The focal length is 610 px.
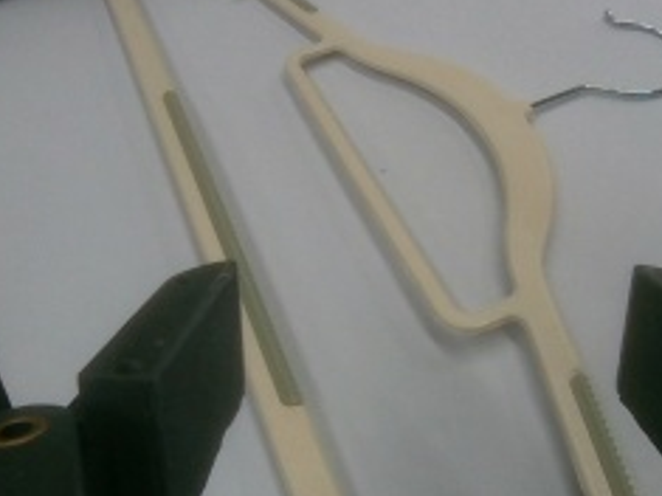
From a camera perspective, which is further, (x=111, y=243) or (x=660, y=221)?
(x=111, y=243)

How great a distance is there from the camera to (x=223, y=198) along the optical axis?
23.4 centimetres

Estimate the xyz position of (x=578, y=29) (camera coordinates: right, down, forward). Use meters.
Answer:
(0.110, -0.097, 0.265)

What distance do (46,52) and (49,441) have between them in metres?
0.280

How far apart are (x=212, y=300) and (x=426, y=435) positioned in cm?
10.3

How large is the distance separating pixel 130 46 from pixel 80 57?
0.082 ft

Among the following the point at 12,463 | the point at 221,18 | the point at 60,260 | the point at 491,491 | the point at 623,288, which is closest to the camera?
the point at 12,463

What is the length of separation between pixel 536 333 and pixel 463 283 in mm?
29

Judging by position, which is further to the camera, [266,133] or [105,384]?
[266,133]

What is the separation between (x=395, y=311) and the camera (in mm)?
196

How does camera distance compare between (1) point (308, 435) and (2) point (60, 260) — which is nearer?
(1) point (308, 435)

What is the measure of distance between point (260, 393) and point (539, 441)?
3.23 inches

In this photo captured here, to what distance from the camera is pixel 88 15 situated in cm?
31.4

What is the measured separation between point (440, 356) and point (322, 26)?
17.1 cm

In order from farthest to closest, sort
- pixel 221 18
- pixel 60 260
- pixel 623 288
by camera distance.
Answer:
pixel 221 18 → pixel 60 260 → pixel 623 288

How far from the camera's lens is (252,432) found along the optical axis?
0.180 meters

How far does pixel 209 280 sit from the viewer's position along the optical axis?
9.8cm

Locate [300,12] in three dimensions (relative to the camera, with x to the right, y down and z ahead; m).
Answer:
(-0.014, -0.111, 0.293)

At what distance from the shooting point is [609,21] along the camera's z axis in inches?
10.44

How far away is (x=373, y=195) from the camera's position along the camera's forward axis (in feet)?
0.731

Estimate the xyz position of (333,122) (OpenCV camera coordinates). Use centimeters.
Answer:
(0.2, -5.0, 24.7)

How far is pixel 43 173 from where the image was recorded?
254 mm

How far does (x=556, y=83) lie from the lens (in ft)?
0.810
